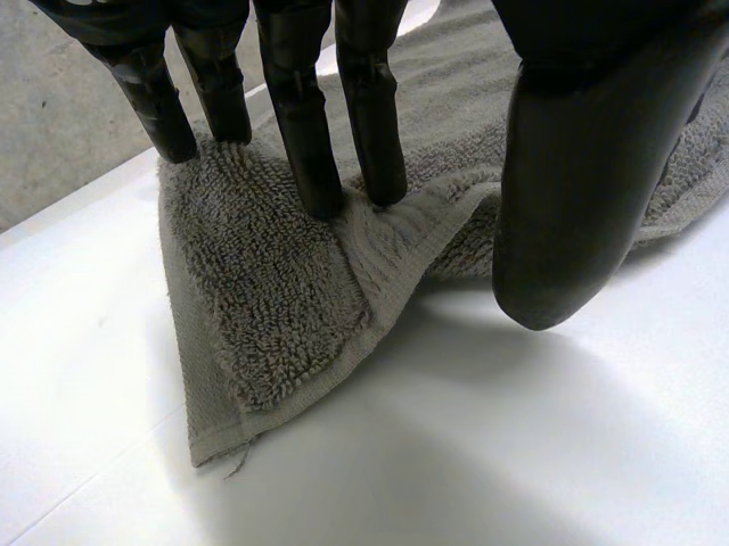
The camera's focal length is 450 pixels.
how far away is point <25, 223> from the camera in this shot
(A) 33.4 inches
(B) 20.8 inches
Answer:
(B)
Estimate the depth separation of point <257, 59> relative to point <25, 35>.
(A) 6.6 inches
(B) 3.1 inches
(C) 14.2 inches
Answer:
(A)
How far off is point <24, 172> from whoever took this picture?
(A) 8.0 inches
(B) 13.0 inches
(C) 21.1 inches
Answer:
(C)
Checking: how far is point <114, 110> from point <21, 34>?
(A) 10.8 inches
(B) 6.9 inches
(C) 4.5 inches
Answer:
(C)
